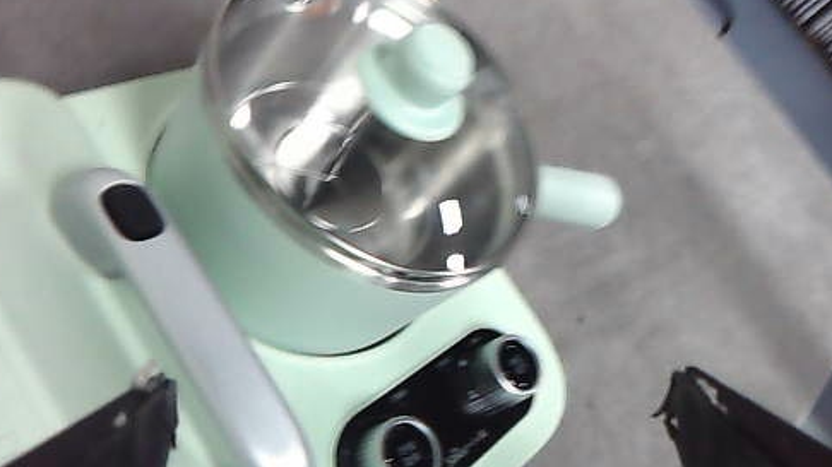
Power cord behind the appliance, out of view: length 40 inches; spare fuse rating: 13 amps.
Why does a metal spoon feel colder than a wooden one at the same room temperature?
Metal conducts heat away from your hand faster than wood does.
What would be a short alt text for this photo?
Mint green pot on a matching appliance
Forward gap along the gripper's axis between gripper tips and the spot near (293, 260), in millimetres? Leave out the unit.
162
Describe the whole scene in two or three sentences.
A pale green kitchen appliance sits on a grey surface, with a matching pot and a clear lid on top of it. A silver handle lies to the left of the pot, and a black control panel with two round dials is at the front. Dark gripper fingers show at the bottom corners, and the picture is a little blurred.
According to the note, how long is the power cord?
40 inches
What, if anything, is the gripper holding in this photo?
Nothing
